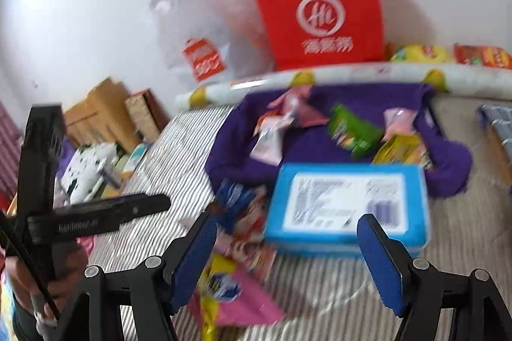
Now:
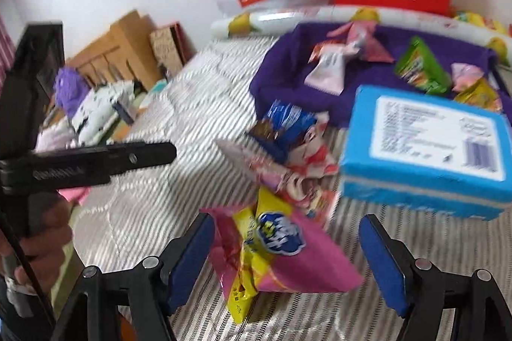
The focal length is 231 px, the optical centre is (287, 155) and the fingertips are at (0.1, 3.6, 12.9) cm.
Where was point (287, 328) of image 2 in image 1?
out of view
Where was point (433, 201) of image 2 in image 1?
[347, 254]
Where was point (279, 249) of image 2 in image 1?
[220, 299]
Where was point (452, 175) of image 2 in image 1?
[351, 237]
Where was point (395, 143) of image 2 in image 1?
[303, 216]
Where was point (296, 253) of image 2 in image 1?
[231, 302]
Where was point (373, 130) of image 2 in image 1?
[286, 207]
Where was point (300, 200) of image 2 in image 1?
[243, 261]
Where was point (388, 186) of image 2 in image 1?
[305, 247]
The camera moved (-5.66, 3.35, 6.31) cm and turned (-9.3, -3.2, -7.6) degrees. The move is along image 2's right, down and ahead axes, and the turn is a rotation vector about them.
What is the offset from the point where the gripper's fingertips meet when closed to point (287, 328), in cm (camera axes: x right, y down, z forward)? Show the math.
Match in image 1: out of view, so can't triangulate
Estimated depth ≈ 14.1 cm
Right of the camera ≈ 0.0 cm
Down from the camera ≈ 13.3 cm
Offset = (right, down, depth) - fingertips = (0.0, 13.3, 14.1) - (0.1, 3.6, 12.9) = (-0.1, 9.7, 1.2) cm
Between the fingers? no
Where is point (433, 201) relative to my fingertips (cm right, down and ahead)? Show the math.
Match in image 1: (347, 254)
Lens distortion: too large to triangulate
Estimated depth ≈ 15.6 cm
Right of the camera ≈ 11.7 cm
Down from the camera ≈ 3.7 cm
Offset = (right, down, depth) - fingertips = (11.7, 3.7, 15.6) - (0.1, 3.6, 12.9) = (11.6, 0.1, 2.7) cm
Between the fingers? no
